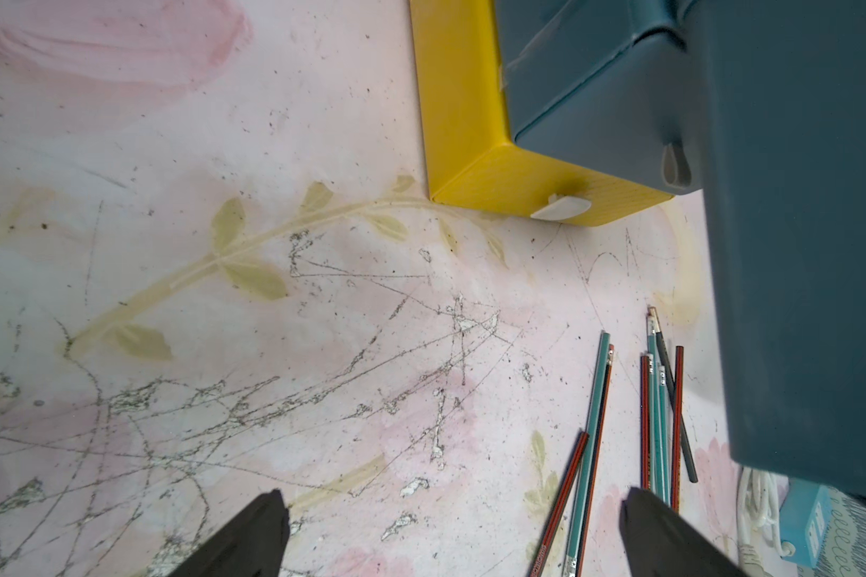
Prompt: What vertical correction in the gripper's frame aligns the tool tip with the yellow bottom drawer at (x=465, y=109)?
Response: up by 9.1 centimeters

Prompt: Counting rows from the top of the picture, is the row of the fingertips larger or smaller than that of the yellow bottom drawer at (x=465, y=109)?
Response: larger

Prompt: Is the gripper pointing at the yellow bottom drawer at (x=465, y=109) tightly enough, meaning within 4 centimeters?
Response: nope

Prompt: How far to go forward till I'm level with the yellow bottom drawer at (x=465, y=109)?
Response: around 15.6 centimeters

